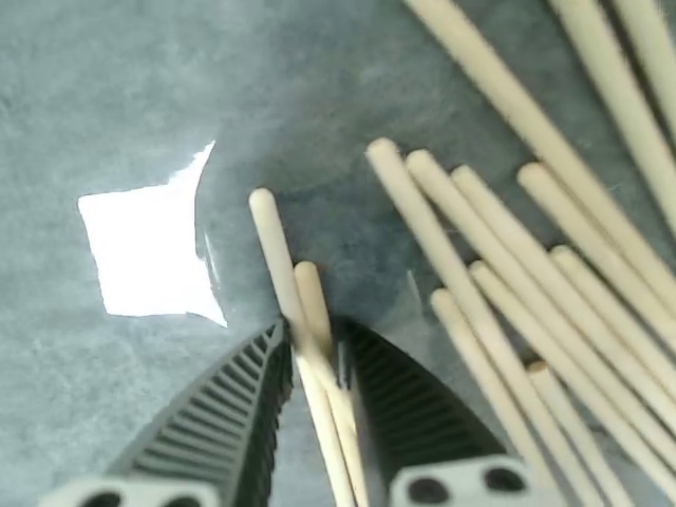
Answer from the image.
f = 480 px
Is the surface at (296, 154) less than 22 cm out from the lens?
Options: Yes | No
Yes
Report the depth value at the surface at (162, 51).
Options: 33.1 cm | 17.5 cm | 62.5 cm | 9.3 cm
9.3 cm
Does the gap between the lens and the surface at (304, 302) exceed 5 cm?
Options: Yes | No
Yes
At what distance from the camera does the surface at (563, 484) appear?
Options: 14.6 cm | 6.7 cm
14.6 cm
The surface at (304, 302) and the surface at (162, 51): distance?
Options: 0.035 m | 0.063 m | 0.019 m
0.063 m
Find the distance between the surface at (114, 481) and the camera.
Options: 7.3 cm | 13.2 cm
7.3 cm
